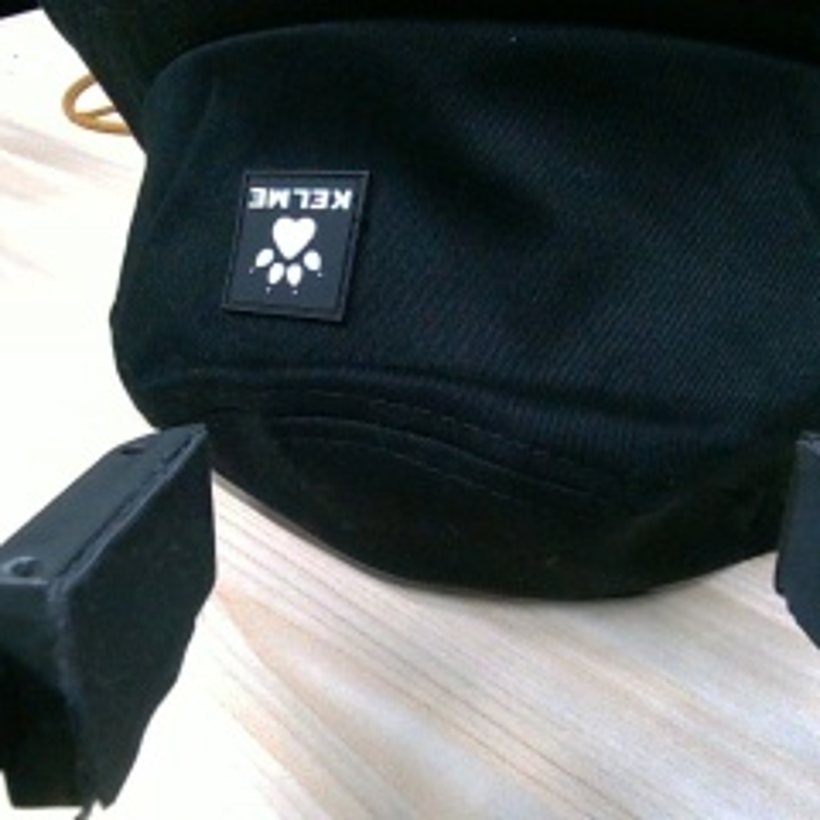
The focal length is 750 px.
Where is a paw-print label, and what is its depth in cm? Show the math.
Location: (298, 213)
Opposite edges: (283, 314), (305, 176)
Span in pixels = √((305 - 283)² + (314 - 176)²) = 140 px
Actual span ≈ 2.9 cm
Distance = focal length × actual span / span in pixels = 750 × 2.9 / 140 = 15.5 cm
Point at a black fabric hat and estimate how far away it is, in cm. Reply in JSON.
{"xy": [562, 247], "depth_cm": 13.9}
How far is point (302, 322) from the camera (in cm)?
15.1
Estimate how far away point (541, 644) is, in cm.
16.1
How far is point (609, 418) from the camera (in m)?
0.14
